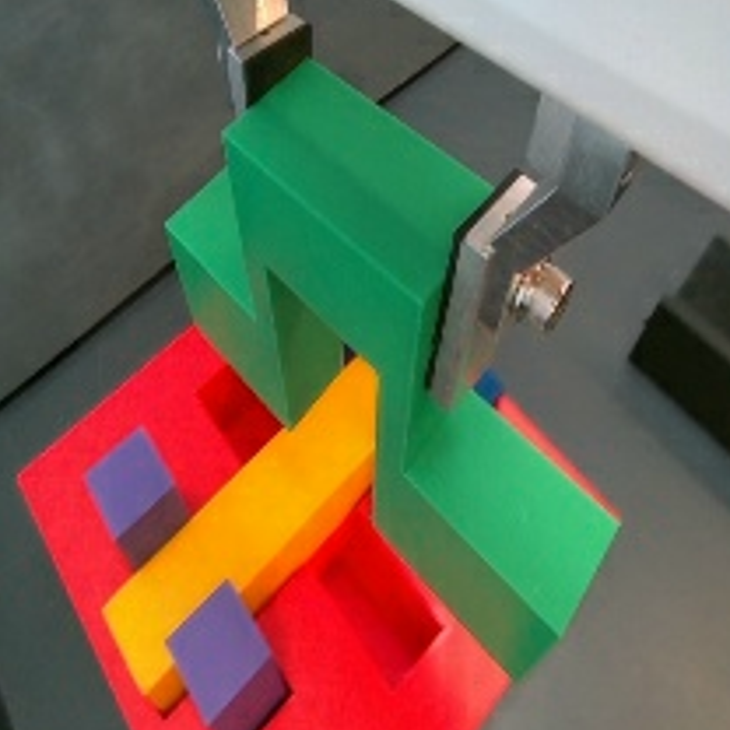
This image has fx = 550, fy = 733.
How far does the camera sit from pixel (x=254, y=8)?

14.1 centimetres

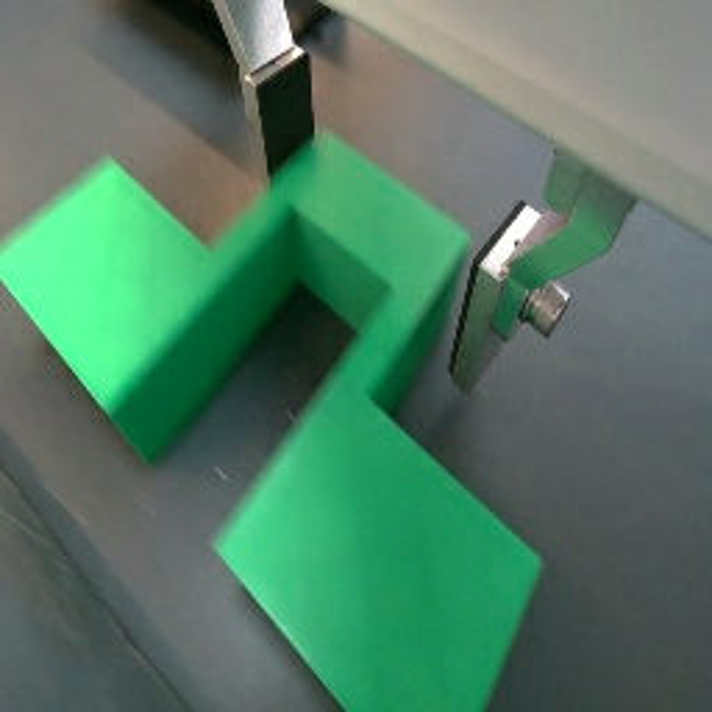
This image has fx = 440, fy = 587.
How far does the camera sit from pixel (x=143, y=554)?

12.6 centimetres

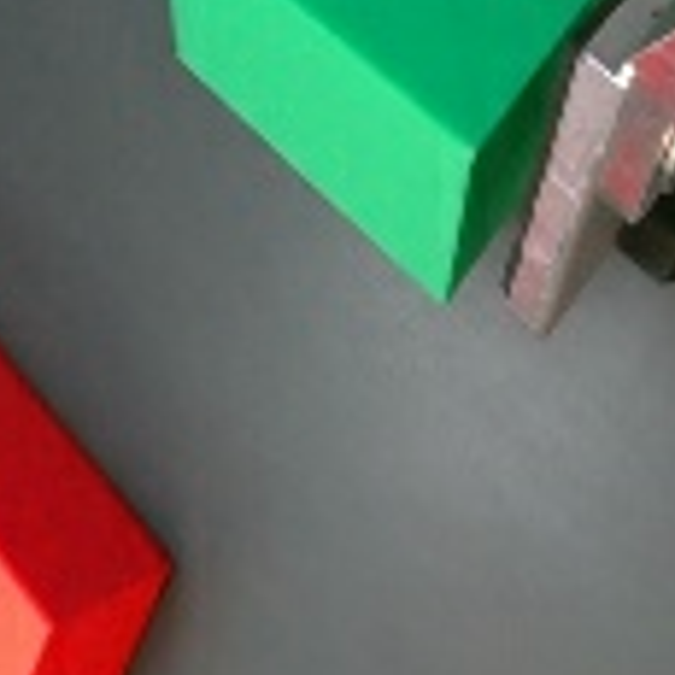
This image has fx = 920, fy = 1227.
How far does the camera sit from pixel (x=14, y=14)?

27.1 centimetres

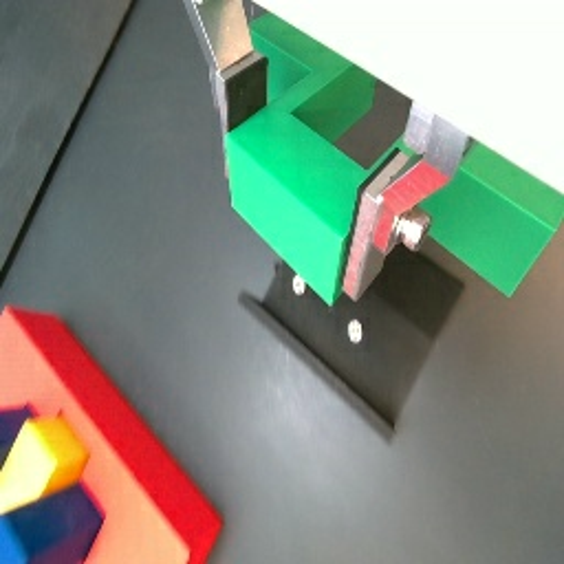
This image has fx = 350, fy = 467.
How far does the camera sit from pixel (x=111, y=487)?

24.7 centimetres

